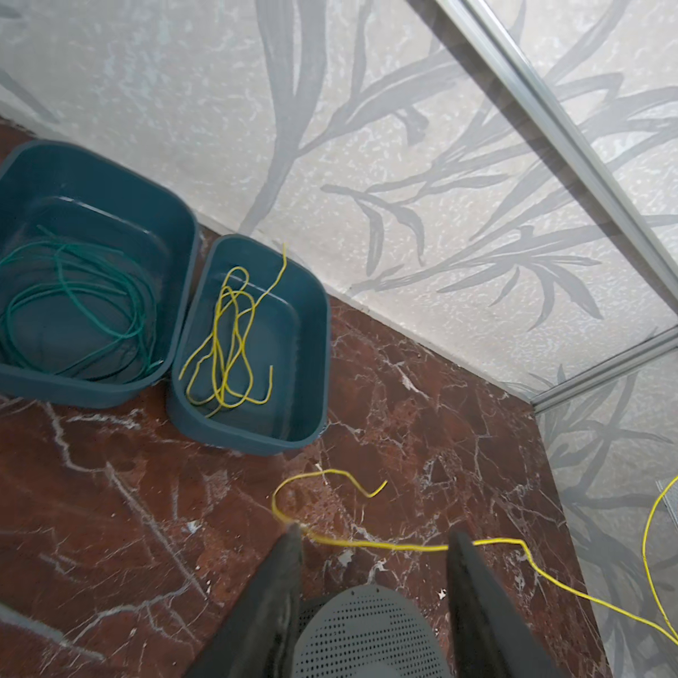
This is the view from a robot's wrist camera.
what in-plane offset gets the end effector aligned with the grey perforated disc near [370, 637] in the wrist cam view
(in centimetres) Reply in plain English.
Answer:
In its own frame, the gripper should go toward the grey perforated disc near [370, 637] by 0 centimetres to the left and 29 centimetres down.
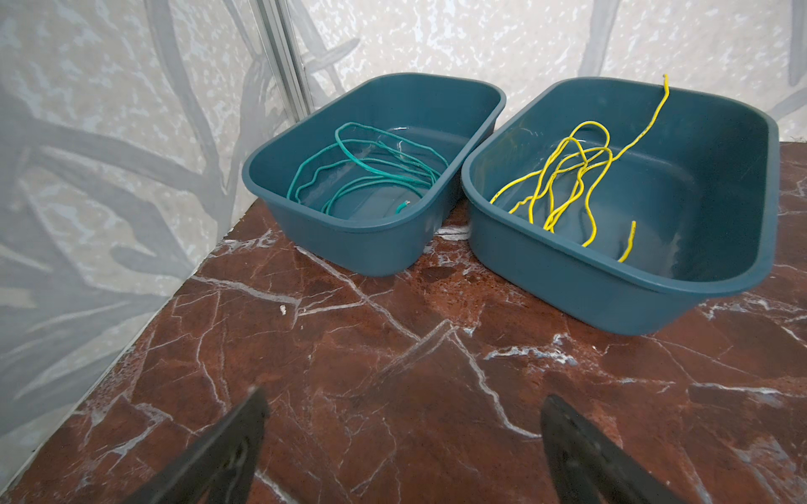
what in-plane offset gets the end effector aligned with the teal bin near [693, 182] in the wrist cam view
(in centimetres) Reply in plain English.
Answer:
In its own frame, the gripper should go toward the teal bin near [693, 182] by 27 centimetres to the right and 2 centimetres up.
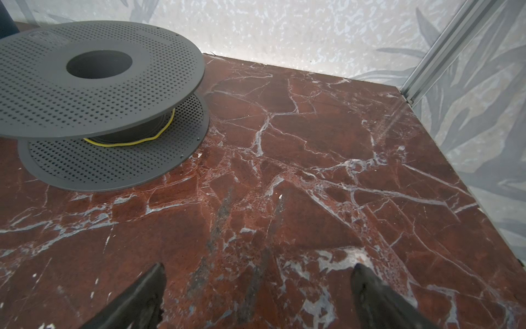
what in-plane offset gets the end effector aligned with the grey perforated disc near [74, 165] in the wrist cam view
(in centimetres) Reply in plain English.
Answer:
In its own frame, the gripper should go toward the grey perforated disc near [74, 165] by 18 centimetres to the left and 0 centimetres up.
